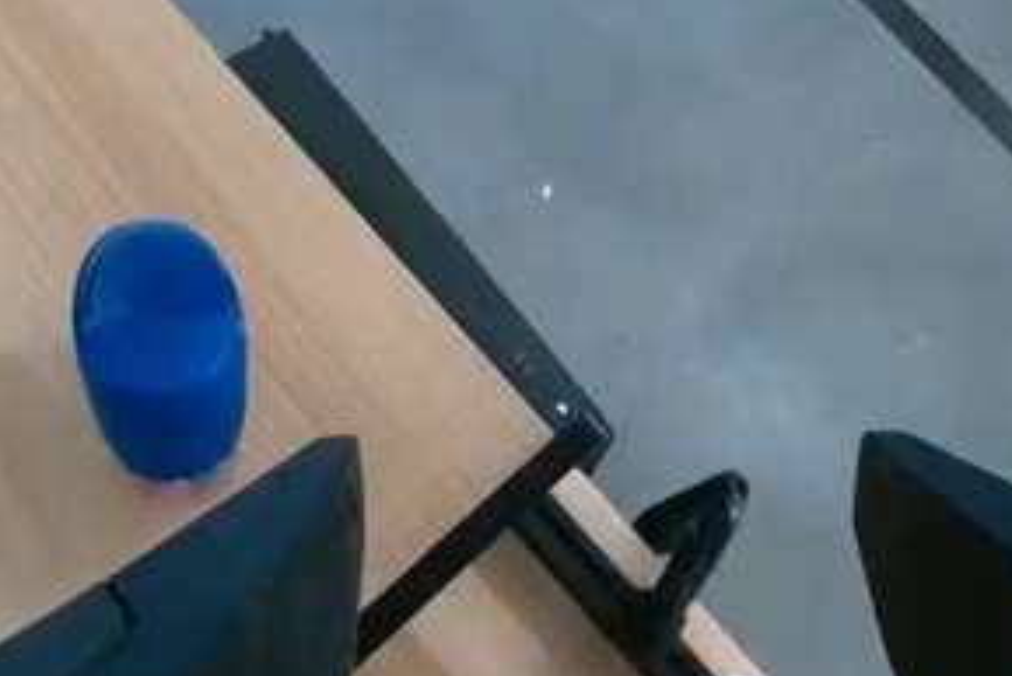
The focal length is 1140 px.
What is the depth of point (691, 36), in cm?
173.4
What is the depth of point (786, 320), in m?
1.60
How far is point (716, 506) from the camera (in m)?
0.51
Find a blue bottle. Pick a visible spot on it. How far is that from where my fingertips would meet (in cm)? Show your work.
Where the fingertips would meet: pixel (629, 479), depth ≈ 10.9 cm
Blue bottle: pixel (159, 320), depth ≈ 27.4 cm
Forward = object depth - fingertip depth = 27.4 - 10.9 = 16.5 cm
Right of the fingertips ≈ -9.8 cm
Down from the fingertips ≈ -1.0 cm
Total distance = √(forward² + right² + down²) = √(16.5² + (-9.8)² + (-1.0)²) = 19.2 cm
